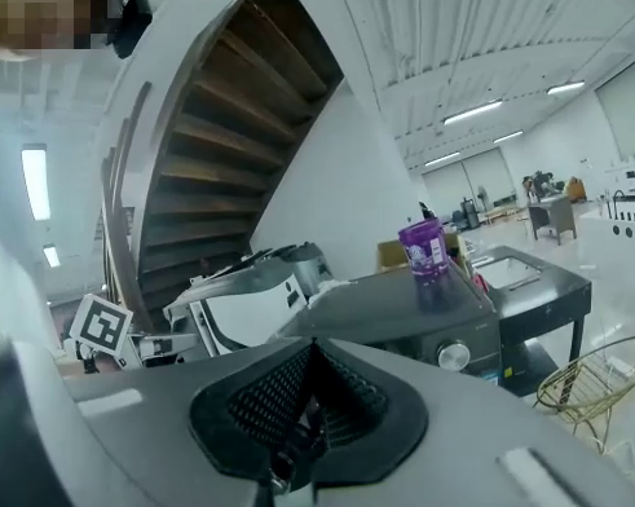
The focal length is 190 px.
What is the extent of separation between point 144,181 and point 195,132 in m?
0.442

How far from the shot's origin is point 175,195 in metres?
1.192

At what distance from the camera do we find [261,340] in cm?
77.1

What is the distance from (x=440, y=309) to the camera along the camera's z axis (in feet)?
1.285

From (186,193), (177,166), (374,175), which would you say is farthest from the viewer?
(374,175)

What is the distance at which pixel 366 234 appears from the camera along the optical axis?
5.842 feet

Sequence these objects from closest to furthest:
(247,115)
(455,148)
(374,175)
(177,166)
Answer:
(177,166), (247,115), (374,175), (455,148)

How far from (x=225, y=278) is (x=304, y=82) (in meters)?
1.653

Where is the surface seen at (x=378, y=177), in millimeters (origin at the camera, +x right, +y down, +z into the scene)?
(553, -683, 1655)

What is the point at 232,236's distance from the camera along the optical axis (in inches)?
83.01

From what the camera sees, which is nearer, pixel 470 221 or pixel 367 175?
pixel 367 175

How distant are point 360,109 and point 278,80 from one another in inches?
32.62

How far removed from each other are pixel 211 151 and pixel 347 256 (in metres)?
1.461

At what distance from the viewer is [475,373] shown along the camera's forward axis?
308 millimetres

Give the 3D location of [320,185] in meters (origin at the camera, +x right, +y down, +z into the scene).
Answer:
(0.026, -0.657, 1.821)

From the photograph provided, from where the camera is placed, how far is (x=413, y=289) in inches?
22.40

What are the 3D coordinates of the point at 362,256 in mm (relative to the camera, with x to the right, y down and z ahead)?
(430, 32, 1832)

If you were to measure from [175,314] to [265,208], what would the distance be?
1490mm

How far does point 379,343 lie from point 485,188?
6458 mm

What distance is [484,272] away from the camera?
1083 mm

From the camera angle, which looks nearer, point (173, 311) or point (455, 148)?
point (173, 311)

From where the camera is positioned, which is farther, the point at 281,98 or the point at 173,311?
the point at 281,98

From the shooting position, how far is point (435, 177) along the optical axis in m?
4.964
